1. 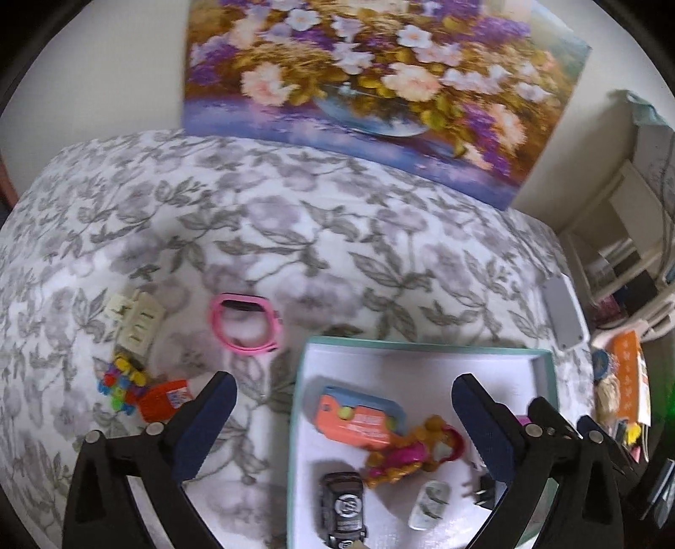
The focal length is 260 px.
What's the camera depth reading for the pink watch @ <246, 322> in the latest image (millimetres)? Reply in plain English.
214 mm.
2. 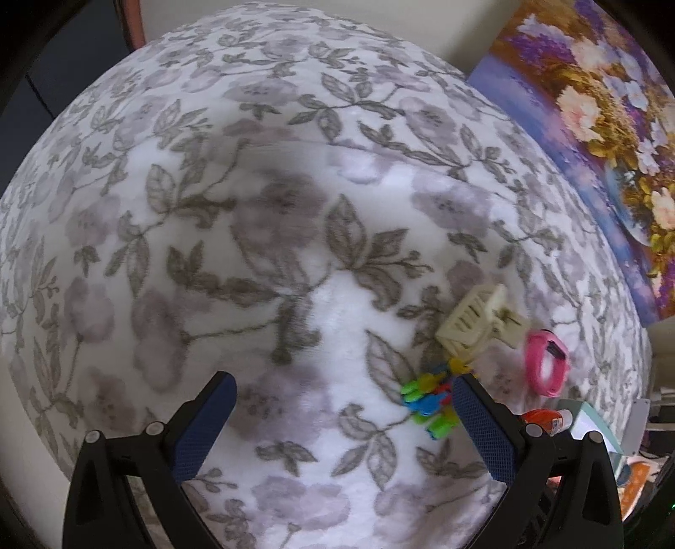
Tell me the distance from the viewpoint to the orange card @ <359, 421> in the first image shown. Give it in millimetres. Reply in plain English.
The camera is 174 mm from the orange card @ <359, 421> in the first image shown.
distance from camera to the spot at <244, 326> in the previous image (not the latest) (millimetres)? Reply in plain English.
It's 212 mm away.
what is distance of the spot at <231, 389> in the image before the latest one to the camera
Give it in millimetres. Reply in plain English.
It's 100 mm away.
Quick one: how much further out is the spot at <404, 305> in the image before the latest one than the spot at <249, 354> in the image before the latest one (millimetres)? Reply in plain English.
Around 53 mm, I think.
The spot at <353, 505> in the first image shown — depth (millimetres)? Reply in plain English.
137 mm or so.
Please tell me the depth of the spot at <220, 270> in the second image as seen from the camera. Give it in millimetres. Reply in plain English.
Looks like 145 mm.
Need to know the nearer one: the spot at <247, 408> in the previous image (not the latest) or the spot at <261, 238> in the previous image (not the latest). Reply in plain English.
The nearer one is the spot at <247, 408> in the previous image (not the latest).
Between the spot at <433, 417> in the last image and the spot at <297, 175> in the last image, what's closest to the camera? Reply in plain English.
It's the spot at <433, 417> in the last image.
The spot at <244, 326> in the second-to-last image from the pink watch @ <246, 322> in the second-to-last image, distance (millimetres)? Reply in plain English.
4 mm
